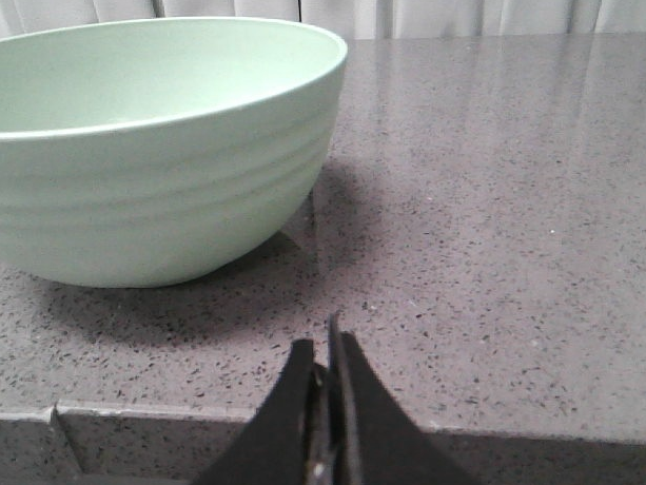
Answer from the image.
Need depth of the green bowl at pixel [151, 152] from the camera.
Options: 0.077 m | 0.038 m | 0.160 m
0.160 m
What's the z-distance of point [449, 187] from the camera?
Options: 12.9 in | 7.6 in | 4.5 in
12.9 in
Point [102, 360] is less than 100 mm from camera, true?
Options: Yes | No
No
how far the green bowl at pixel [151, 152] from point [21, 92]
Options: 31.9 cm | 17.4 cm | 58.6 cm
17.4 cm
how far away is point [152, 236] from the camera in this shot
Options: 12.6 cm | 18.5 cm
18.5 cm
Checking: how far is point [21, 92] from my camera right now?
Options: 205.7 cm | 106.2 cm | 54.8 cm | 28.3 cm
28.3 cm
